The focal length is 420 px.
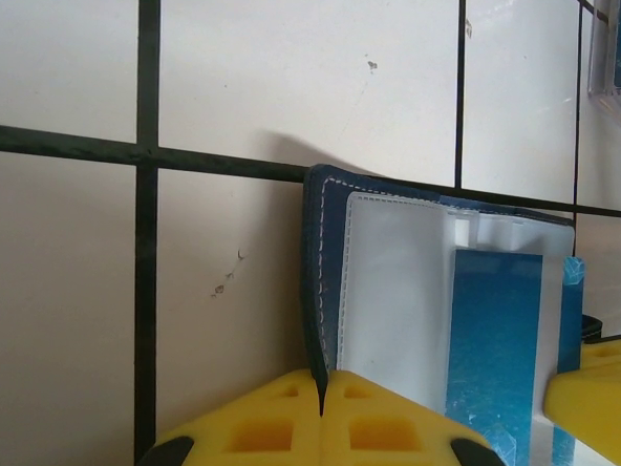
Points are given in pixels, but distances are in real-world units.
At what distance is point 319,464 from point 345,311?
1.62 inches

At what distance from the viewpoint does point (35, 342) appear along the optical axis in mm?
66

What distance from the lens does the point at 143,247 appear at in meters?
0.076

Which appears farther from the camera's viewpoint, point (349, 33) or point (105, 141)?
point (349, 33)

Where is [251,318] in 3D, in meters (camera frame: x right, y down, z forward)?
(-0.013, 0.019, 0.090)

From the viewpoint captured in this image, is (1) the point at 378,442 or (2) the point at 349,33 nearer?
(1) the point at 378,442

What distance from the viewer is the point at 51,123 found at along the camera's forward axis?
0.221 ft

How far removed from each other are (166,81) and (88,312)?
0.145 ft

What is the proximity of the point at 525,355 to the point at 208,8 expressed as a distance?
132 mm

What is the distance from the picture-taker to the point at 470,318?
0.123 m

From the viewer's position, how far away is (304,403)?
74mm

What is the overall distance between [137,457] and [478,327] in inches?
3.81

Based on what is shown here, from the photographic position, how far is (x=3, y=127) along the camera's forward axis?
64mm

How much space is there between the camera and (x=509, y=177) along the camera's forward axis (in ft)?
0.519

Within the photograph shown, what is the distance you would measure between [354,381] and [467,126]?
0.098m

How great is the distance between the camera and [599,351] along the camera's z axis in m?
0.156

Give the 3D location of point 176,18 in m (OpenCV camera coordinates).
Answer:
(-0.026, -0.041, 0.080)

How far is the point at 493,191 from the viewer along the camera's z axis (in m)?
0.151

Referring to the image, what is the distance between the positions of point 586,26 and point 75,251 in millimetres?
245

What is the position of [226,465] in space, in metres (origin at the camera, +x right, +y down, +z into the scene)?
(-0.012, 0.033, 0.058)

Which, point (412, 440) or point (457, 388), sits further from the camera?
point (457, 388)

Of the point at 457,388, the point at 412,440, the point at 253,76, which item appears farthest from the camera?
the point at 457,388

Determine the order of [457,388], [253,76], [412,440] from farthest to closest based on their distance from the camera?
[457,388] > [253,76] > [412,440]
